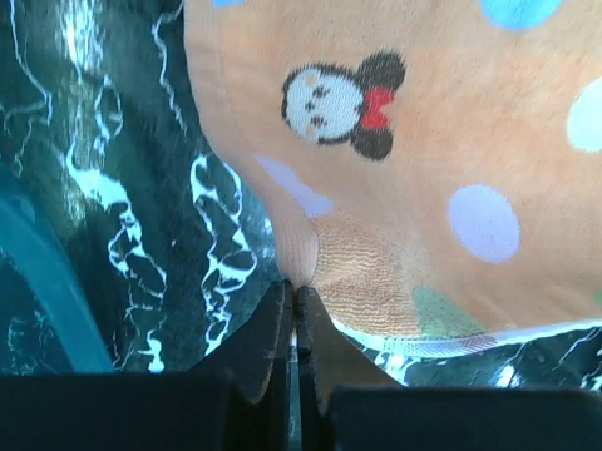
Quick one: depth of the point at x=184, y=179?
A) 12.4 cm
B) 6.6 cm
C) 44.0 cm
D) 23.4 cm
D
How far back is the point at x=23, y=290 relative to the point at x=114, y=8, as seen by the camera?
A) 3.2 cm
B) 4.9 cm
B
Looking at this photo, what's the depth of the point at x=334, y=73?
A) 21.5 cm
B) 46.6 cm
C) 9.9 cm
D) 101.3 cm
A
